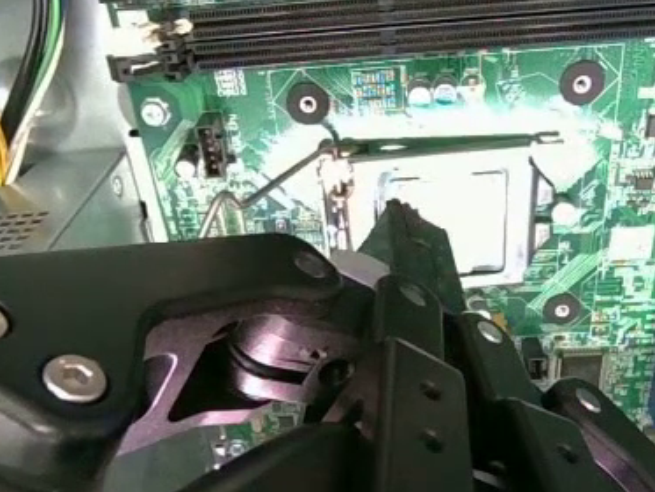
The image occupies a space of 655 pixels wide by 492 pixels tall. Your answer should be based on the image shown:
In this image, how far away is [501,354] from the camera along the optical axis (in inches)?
4.88

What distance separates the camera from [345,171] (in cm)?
20.5

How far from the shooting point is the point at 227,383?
114mm

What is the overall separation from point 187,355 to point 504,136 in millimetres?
130

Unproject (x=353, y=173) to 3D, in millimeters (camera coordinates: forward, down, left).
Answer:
(205, -21, -8)

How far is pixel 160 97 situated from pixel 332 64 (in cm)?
5.0

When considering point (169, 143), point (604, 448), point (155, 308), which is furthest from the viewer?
point (169, 143)

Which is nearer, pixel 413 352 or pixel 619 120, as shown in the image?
pixel 413 352

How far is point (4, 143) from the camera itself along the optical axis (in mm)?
192

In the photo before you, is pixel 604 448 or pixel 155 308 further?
pixel 604 448

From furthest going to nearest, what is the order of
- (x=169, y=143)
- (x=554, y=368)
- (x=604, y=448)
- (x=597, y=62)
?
(x=554, y=368) > (x=169, y=143) > (x=597, y=62) > (x=604, y=448)

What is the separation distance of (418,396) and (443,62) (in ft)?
0.404

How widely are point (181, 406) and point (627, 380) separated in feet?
0.612

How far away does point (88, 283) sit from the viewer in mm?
88

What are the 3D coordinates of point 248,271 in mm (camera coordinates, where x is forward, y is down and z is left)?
(106, 4, 12)

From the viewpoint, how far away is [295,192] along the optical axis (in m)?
0.212

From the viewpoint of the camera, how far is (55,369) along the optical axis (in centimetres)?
7.3

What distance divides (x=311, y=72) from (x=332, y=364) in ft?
0.340

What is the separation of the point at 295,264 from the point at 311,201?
10.0 centimetres

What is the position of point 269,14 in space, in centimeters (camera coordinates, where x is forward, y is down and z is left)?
(18.3, -5.9, 1.5)

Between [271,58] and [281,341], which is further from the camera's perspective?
[271,58]

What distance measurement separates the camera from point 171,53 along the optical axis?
179 millimetres

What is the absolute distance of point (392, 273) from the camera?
13.7cm
